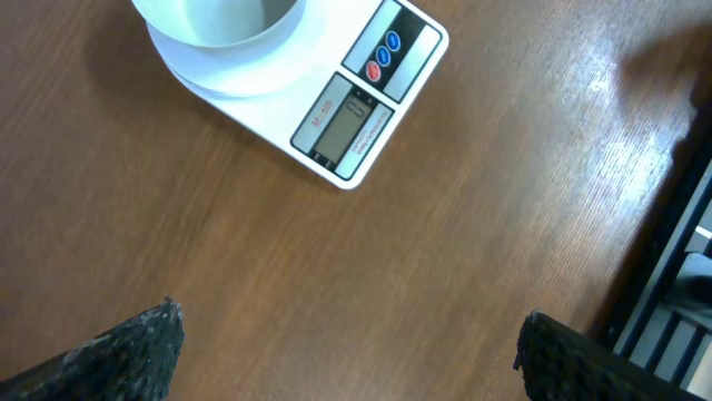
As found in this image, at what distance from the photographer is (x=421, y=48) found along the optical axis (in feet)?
0.940

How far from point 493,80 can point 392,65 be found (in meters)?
0.088

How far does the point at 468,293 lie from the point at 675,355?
0.160m

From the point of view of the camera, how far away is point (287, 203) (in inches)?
11.67

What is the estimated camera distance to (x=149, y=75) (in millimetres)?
307

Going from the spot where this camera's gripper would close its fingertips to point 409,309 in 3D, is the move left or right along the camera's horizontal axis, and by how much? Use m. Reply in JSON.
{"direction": "right", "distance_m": 0.044}

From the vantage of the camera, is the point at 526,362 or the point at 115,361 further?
the point at 526,362

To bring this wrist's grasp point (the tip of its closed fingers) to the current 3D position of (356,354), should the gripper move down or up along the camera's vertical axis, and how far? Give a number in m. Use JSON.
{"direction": "down", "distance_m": 0.088}

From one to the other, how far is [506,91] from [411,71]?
0.084m

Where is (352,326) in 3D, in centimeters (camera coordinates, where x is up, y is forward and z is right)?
(-10.0, 28.9, -0.4)

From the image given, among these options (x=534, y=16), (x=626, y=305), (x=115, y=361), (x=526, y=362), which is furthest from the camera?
(x=534, y=16)

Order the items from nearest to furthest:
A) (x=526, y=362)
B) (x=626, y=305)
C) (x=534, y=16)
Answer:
(x=526, y=362)
(x=626, y=305)
(x=534, y=16)

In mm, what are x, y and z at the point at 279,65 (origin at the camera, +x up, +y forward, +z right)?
(101, 267, -57)

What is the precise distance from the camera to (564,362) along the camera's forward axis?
0.261ft

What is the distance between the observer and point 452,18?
0.305 metres

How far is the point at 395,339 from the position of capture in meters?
0.287

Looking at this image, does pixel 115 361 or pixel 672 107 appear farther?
pixel 672 107

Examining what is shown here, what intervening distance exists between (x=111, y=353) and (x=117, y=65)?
0.322 metres

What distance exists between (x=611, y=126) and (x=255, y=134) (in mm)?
295

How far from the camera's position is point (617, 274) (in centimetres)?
28.8

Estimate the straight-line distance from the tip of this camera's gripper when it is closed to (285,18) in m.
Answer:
0.196

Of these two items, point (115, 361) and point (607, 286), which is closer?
point (115, 361)

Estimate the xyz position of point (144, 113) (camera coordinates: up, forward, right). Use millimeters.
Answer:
(75, 304, -180)

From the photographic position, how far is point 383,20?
28.4 cm

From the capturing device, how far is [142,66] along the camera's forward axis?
0.307 m

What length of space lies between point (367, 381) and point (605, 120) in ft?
0.945

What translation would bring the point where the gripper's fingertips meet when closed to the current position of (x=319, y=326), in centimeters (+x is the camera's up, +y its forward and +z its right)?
(-6.7, 19.4, -2.8)
